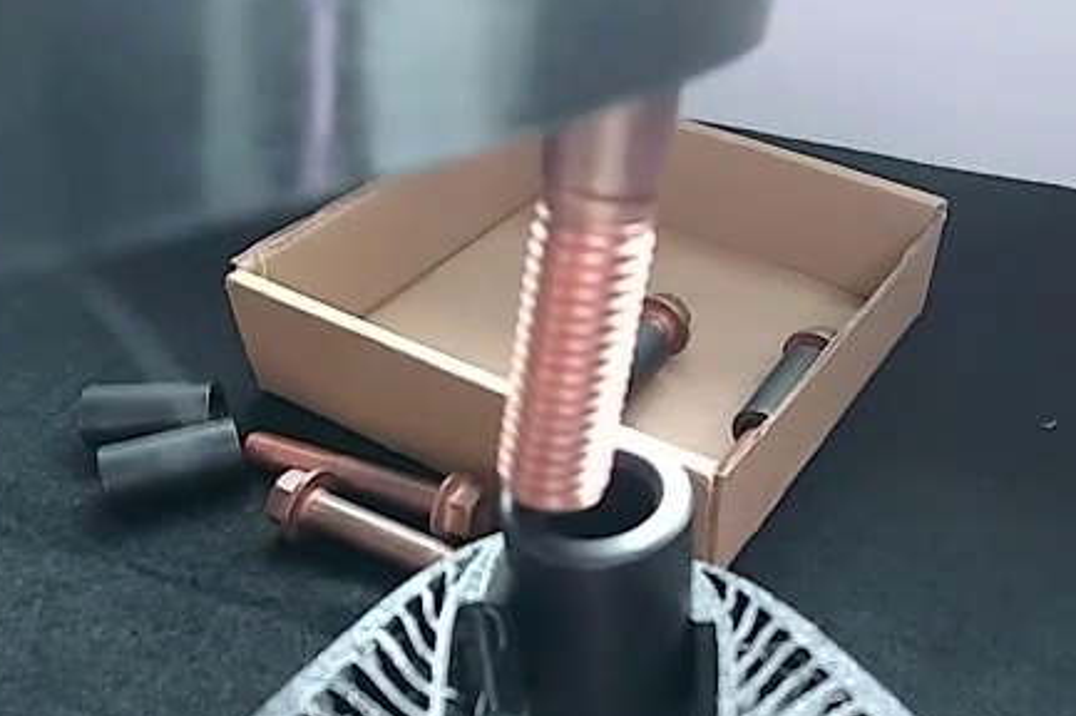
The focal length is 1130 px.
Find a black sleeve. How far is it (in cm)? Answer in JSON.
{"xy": [602, 665], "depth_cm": 11.7}
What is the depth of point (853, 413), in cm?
34.7
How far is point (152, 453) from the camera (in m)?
0.296
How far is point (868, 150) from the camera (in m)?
0.482
